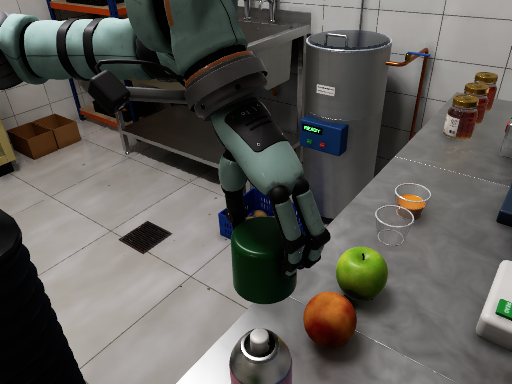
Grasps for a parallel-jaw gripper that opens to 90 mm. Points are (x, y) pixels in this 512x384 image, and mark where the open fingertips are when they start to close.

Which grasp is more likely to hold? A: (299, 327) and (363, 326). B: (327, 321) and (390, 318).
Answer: A

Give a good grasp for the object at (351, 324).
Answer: [[299, 316], [361, 326]]

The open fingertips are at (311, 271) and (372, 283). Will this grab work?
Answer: No

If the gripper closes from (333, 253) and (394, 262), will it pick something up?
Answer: No

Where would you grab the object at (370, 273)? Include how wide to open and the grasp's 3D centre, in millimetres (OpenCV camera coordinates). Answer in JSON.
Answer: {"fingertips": [[330, 268], [393, 279]], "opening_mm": 90, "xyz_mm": [154, 120, 606]}

